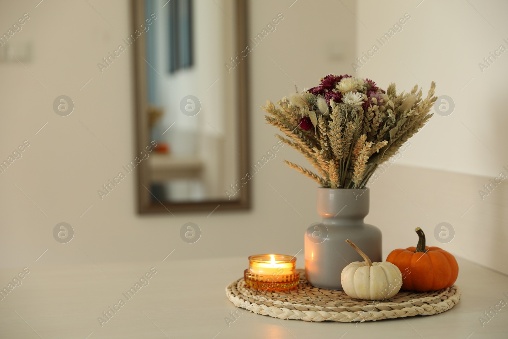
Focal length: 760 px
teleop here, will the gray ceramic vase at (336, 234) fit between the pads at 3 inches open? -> no
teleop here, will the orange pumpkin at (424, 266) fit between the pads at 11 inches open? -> yes
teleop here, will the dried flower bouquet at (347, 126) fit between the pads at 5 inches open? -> no
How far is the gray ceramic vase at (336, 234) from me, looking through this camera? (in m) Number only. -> 1.195
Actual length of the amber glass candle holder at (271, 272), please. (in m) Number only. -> 0.089
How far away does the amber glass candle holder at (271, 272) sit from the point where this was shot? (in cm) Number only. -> 120.6
